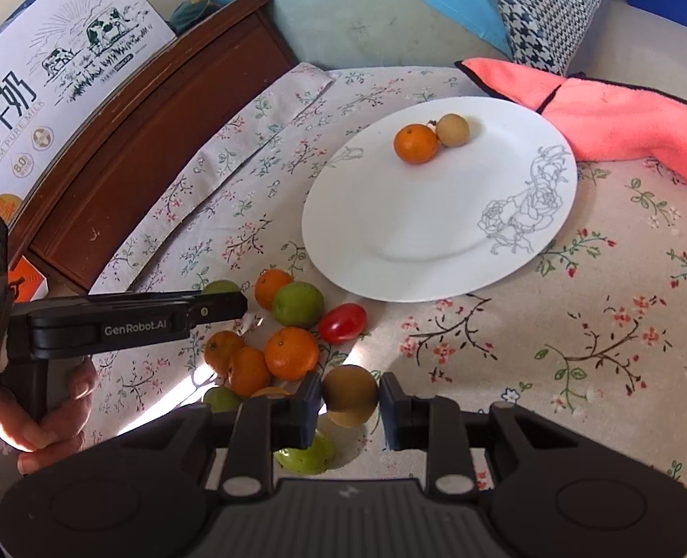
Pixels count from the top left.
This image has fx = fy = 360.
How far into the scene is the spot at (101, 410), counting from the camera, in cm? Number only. 29.9
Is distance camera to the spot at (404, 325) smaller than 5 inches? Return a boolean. false
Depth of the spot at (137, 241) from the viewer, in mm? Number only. 376
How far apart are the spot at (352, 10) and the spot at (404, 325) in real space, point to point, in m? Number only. 0.395
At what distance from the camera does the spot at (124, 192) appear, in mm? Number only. 374
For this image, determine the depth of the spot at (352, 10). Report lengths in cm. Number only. 36.0
